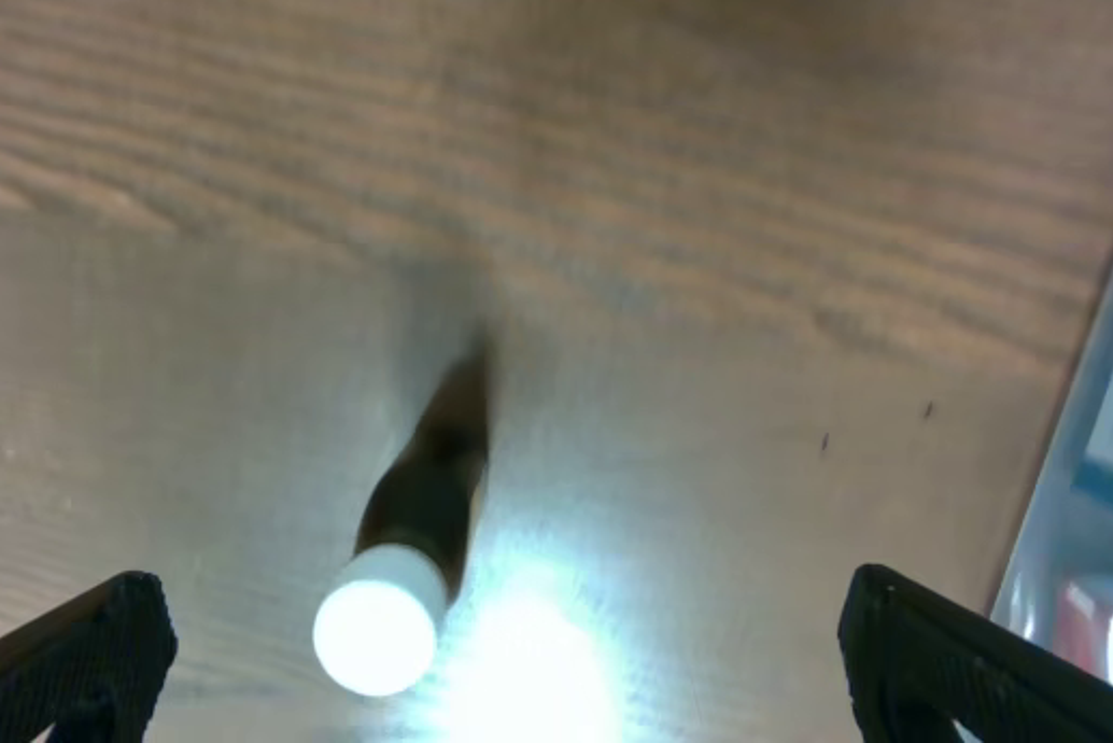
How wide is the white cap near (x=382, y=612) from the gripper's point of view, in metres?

Something like 0.028 m.

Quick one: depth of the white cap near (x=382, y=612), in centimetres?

I'd estimate 16.5 cm.

